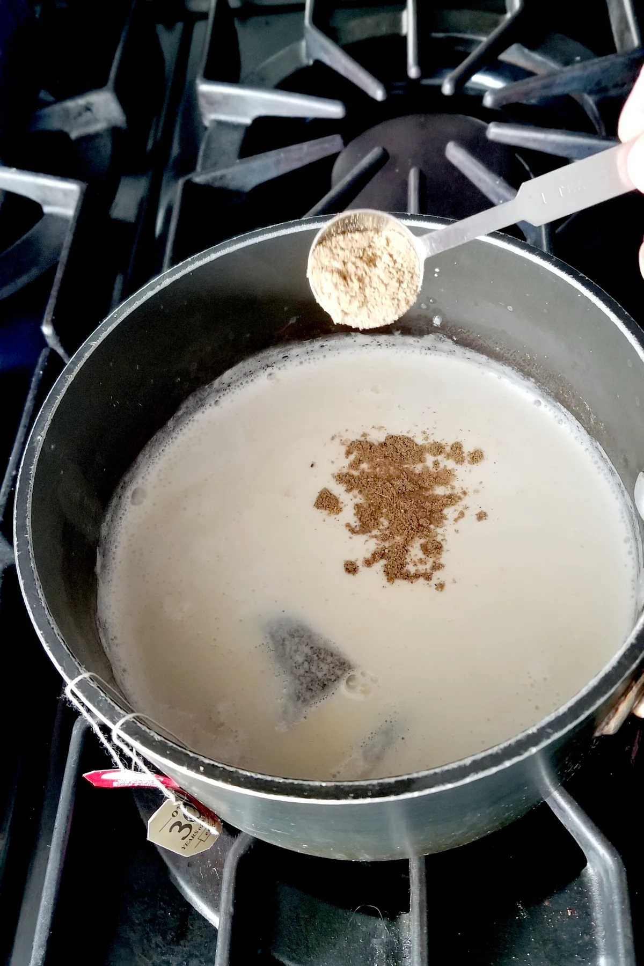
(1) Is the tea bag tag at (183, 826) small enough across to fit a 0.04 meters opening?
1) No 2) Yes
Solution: 2)
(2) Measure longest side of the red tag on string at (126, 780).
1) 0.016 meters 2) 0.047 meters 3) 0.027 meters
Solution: 3)
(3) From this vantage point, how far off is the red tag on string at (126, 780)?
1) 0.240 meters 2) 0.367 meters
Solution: 2)
